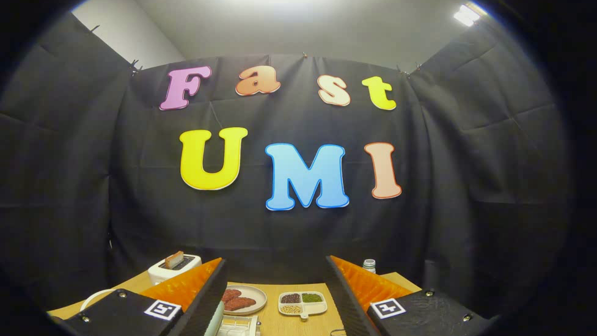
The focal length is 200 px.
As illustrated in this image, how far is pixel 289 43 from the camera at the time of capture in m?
1.642

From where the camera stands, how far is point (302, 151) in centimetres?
84.2

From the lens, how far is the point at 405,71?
3.611ft

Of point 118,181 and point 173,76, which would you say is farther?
point 173,76

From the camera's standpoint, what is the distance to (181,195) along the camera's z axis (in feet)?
2.365

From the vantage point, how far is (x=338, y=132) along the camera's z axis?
2.925 ft

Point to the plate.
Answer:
(216, 327)

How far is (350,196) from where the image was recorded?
821 mm

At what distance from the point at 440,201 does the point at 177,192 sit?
4.002ft

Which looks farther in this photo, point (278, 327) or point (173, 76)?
point (173, 76)

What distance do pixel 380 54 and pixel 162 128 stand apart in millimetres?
1934

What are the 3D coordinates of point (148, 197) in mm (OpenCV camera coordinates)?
(-656, 135, 693)

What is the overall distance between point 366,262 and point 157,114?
1.155 m

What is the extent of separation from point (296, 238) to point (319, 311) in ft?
1.147

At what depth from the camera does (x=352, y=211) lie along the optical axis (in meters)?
0.806

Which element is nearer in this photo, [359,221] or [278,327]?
[278,327]

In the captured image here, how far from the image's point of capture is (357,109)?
3.101 feet

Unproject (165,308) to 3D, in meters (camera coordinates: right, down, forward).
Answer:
(-0.057, 0.070, 0.051)
